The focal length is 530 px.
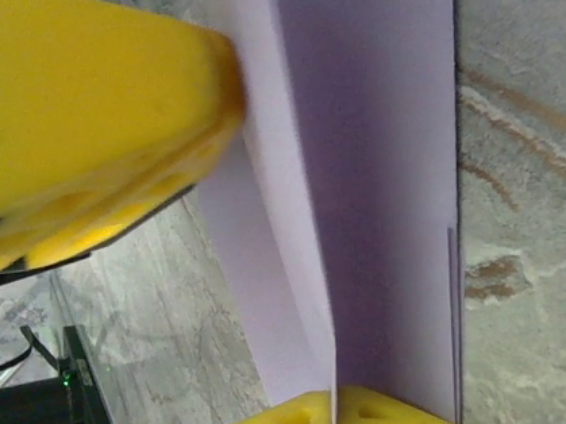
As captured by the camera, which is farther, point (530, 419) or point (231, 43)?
point (231, 43)

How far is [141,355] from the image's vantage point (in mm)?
275

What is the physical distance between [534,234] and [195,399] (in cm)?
16.2

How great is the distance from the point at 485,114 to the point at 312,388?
6.5cm

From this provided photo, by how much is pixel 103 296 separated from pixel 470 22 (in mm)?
337

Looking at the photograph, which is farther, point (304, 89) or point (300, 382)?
point (300, 382)

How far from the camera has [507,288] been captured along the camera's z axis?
7.0 cm

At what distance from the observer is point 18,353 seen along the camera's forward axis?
72.2 centimetres

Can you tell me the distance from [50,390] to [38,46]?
42.1cm

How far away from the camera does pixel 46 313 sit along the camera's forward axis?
730mm

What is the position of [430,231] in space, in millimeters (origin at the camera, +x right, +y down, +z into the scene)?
(22, 3, 77)

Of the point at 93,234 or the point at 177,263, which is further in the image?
the point at 177,263

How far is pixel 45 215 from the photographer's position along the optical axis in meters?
0.08

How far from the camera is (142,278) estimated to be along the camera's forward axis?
0.26m

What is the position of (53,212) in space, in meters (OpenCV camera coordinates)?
(-0.035, 0.000, 0.085)

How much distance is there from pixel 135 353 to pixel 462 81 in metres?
0.25

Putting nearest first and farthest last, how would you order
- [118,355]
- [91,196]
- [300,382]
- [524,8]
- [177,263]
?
[524,8] → [91,196] → [300,382] → [177,263] → [118,355]

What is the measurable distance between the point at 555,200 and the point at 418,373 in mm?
35

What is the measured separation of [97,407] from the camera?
15.78 inches

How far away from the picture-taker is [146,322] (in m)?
0.26

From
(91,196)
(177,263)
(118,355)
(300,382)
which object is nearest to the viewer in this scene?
(91,196)

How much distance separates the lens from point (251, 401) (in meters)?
0.15

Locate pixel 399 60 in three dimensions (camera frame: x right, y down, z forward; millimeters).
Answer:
(17, -22, 75)
